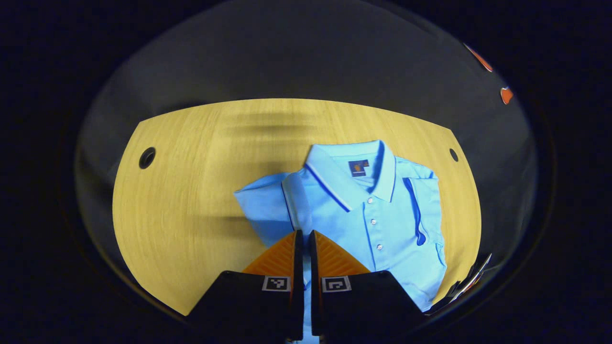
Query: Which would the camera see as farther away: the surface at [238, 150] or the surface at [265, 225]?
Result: That's the surface at [238, 150].
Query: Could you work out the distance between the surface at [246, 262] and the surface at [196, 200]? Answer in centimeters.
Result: It comes to 13.2 centimetres.
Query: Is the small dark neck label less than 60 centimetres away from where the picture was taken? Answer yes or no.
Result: yes
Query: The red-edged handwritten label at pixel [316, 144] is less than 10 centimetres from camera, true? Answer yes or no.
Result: This image doesn't seem to have a red-edged handwritten label in it.
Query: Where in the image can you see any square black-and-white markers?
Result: [276, 284]
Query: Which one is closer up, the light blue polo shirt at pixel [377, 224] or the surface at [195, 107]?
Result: The light blue polo shirt at pixel [377, 224] is closer to the camera.
